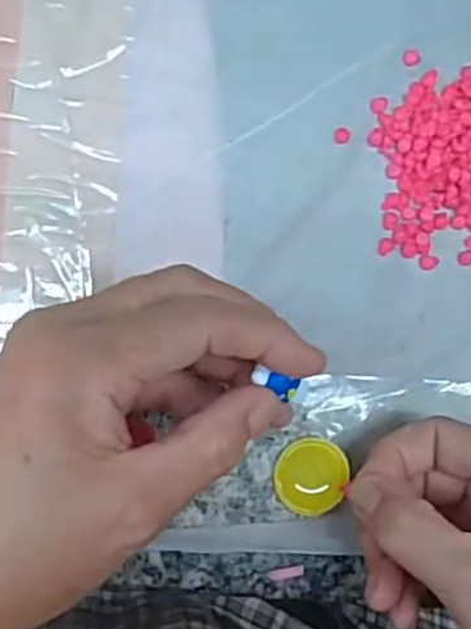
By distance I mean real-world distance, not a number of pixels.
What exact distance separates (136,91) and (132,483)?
0.538ft

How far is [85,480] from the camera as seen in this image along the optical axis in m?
0.189

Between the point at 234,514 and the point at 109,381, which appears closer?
the point at 109,381

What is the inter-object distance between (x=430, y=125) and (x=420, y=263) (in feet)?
0.189

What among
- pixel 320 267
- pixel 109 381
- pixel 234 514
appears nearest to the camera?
pixel 109 381

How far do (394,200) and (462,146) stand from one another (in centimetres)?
3.6

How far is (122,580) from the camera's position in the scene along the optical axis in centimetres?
28.9

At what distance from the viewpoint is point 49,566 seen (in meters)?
0.188

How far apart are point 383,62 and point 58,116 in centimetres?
13.7

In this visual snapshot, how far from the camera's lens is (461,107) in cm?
30.8

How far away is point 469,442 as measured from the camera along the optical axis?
0.888ft

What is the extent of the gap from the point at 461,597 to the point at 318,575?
8.0cm

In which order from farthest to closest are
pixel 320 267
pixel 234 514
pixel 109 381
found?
pixel 320 267 > pixel 234 514 > pixel 109 381

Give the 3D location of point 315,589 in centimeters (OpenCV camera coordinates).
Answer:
(3.3, 11.5, 30.4)

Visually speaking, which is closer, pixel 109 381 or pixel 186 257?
pixel 109 381

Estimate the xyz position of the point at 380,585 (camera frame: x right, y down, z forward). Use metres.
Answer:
(0.053, 0.100, 0.269)

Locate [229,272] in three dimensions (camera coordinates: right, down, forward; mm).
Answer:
(-3, -17, 294)

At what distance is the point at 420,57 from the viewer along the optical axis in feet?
1.028

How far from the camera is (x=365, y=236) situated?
1.001 ft

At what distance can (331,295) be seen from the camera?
0.996 ft

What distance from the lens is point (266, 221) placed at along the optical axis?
0.979 ft

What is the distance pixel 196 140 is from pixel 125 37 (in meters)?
0.050
